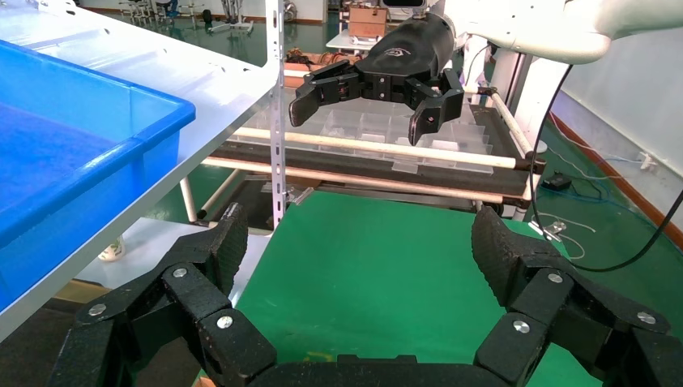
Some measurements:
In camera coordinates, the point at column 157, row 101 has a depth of 34.1 cm.
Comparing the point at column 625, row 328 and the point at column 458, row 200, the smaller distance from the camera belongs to the point at column 625, row 328.
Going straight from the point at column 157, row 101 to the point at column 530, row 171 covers 87.9 cm.
